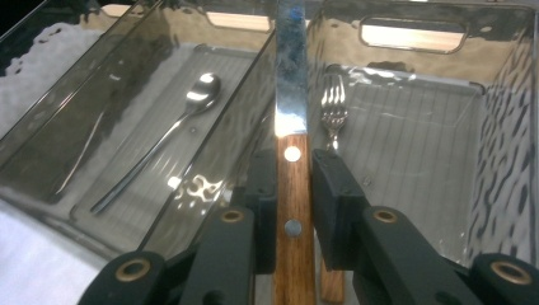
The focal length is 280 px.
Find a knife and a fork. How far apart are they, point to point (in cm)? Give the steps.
Knife: at (294, 292), depth ≈ 7.5 cm
Fork: at (333, 104), depth ≈ 27.5 cm
Gap in the image plane ≈ 10.3 cm
Depth gap = 27.5 − 7.5 = 20.0 cm
Total distance = √(gap in the image plane² + depth gap²) = √(10.3² + 20.0²) = 22.5 cm
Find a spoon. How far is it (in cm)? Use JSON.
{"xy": [202, 93], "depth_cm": 29.4}
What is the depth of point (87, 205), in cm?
27.1
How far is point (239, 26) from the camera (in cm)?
31.9
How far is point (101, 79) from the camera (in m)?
0.288
